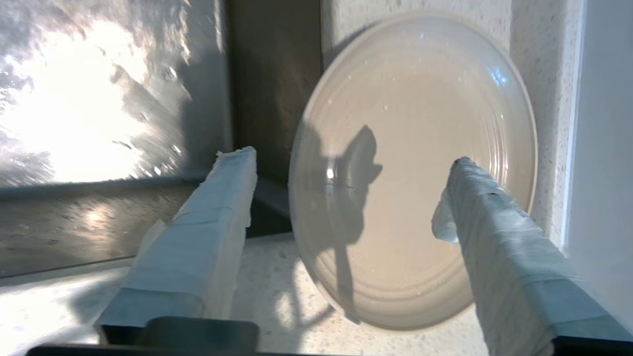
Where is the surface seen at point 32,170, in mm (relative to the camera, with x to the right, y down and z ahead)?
(-265, -7, 316)

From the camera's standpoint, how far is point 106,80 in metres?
0.338

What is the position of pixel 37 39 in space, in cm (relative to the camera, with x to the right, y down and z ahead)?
(-25.7, -12.7, 31.5)

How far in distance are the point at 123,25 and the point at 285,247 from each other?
292 mm

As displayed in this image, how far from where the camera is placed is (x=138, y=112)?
0.349 metres

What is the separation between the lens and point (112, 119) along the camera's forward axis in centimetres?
34.0

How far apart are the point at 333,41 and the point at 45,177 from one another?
0.990 ft

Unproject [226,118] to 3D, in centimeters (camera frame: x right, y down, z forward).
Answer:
(-10.1, -6.6, 38.3)

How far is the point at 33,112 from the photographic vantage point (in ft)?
1.031

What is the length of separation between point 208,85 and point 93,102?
0.111 meters

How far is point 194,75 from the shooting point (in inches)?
14.52

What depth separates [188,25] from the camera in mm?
366

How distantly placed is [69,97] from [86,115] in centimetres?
2.1

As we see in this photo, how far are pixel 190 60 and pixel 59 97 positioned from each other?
0.127 metres

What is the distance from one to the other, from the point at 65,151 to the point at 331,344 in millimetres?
302

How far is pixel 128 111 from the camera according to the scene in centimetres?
34.5

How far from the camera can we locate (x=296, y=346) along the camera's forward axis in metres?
0.213

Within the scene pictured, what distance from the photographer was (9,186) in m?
0.311
